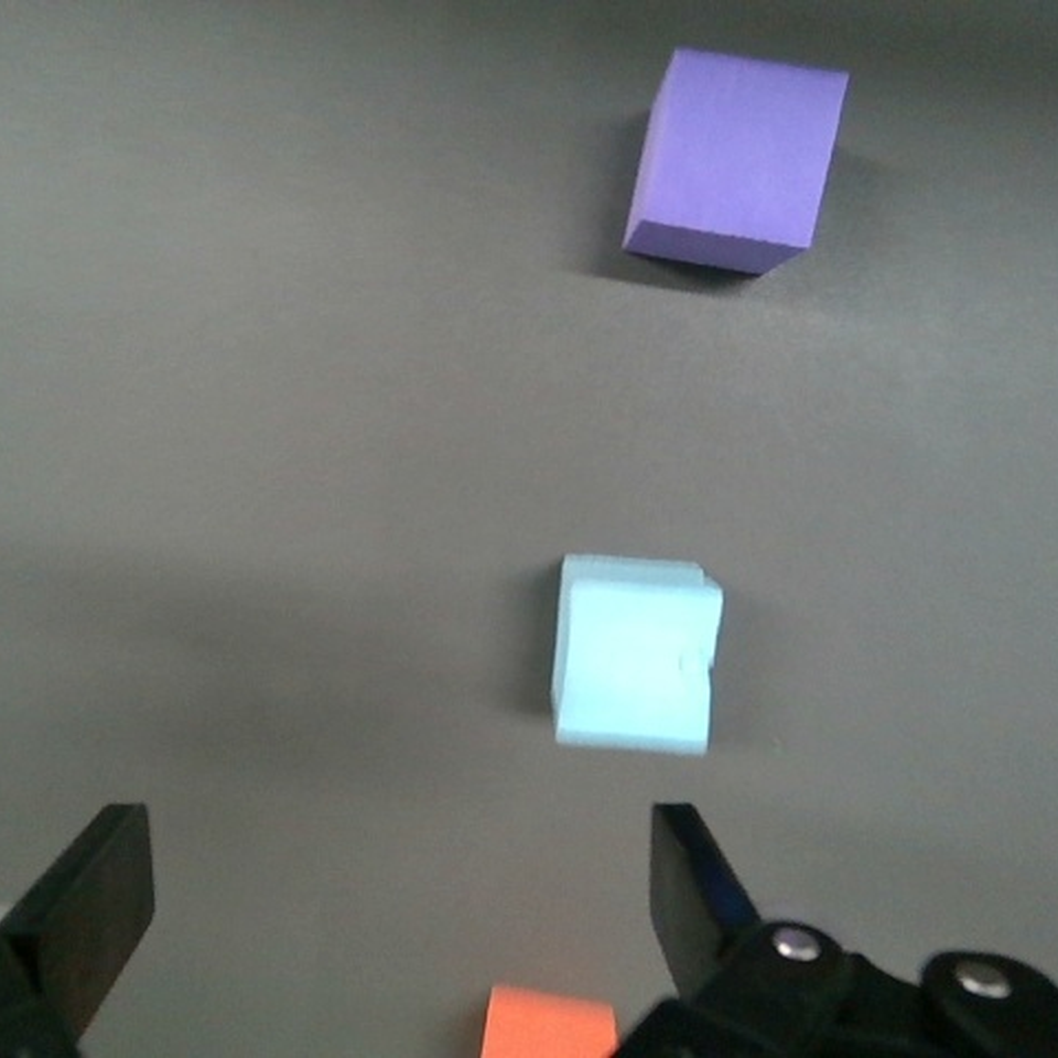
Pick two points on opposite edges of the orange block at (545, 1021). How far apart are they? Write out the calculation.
True span ~ 6.2 cm
Edge pixels: (486, 1021), (616, 1021)
Apparent span = 616 - 486 = 130 px
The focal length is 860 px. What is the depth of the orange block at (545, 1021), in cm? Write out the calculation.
Depth = focal length * true span / apparent span = 860 * 6.2 / 130 = 41.0 cm
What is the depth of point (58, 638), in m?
0.411
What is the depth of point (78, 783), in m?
0.420
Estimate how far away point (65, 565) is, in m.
0.405
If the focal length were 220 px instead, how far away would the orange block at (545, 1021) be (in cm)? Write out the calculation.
Depth = focal length * true span / apparent span = 220 * 6.2 / 130 = 10.5 cm
